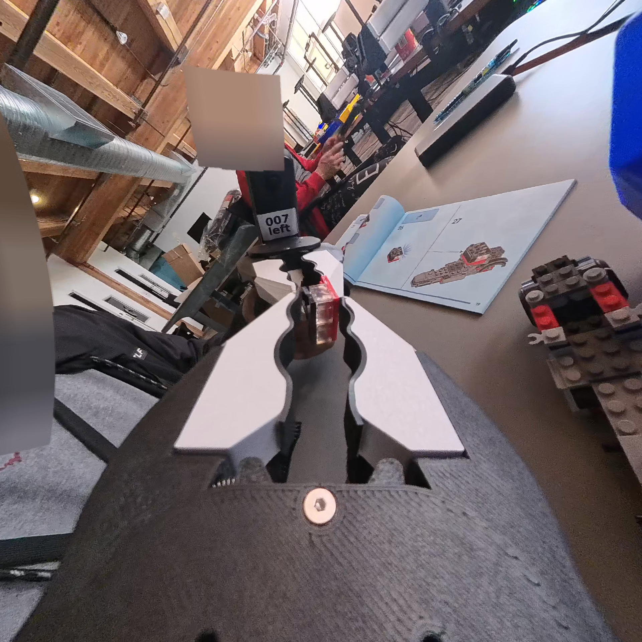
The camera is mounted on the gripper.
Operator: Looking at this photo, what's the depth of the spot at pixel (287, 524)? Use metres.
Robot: 0.048 m
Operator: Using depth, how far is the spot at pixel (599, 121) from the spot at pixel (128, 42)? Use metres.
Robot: 5.677 m
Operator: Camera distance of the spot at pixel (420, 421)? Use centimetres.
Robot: 7.1 cm
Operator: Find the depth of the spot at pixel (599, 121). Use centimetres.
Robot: 21.7 cm
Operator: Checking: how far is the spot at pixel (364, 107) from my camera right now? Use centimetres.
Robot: 156.1 cm
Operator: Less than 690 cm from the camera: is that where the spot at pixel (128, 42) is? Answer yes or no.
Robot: Yes
